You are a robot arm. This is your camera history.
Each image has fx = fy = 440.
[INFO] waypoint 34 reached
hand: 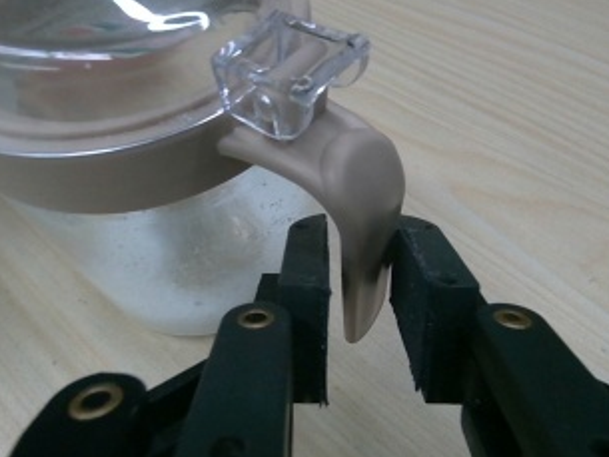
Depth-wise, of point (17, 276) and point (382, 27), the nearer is point (17, 276).
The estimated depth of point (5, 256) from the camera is 16.6 centimeters.
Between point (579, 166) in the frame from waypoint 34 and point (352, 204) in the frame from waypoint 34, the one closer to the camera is point (352, 204) in the frame from waypoint 34.
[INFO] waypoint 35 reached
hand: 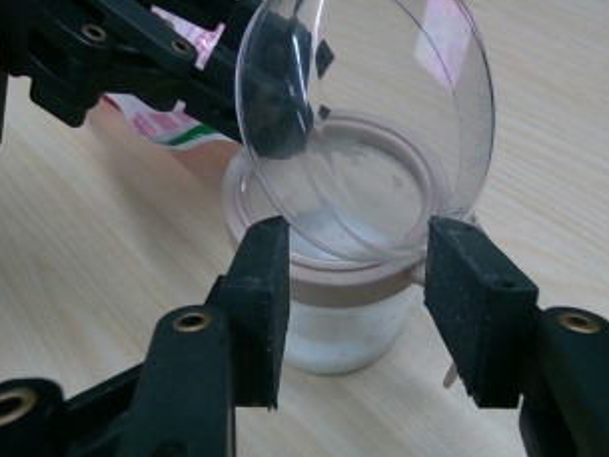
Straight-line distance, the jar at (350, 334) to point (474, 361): 10.1 centimeters.
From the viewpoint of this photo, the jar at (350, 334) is 17.4 centimeters away.
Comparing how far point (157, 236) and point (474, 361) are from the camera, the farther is point (157, 236).
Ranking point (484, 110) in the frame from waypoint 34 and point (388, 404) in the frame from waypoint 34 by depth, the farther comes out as point (484, 110) in the frame from waypoint 34.
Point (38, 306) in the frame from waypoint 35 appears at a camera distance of 22.7 centimeters.
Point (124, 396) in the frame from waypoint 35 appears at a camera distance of 6.7 centimeters.
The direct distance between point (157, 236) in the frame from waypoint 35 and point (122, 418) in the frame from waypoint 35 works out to 19.6 centimeters.
